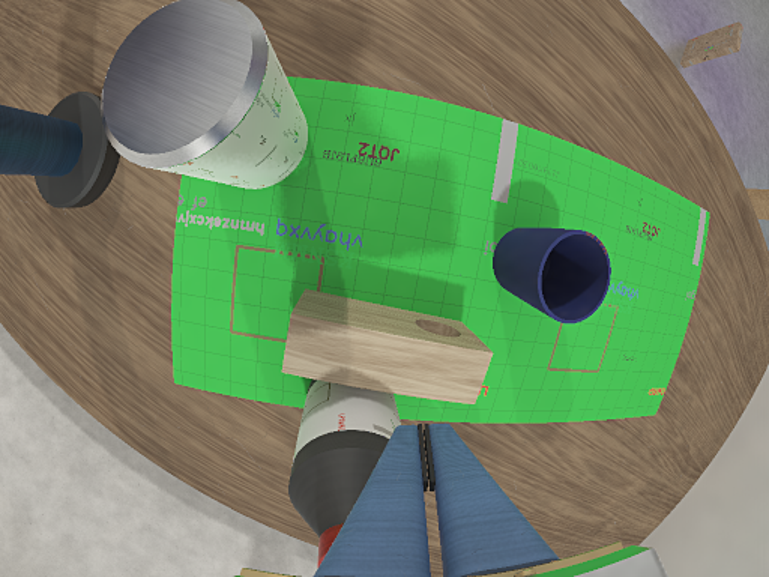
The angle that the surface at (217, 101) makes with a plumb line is 90 deg.
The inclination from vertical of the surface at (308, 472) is 33 deg.
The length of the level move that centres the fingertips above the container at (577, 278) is 4.2 inches.
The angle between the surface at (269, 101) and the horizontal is 90 deg.
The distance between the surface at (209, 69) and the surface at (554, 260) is 9.1 inches.
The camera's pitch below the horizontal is 77 deg.
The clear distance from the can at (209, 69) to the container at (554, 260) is 5.5 inches.
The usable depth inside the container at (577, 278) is 2.5 inches.
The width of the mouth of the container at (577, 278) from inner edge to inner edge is 1.9 inches.
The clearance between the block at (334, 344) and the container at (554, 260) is 1.4 inches.
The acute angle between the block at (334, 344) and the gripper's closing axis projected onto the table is 15 deg.
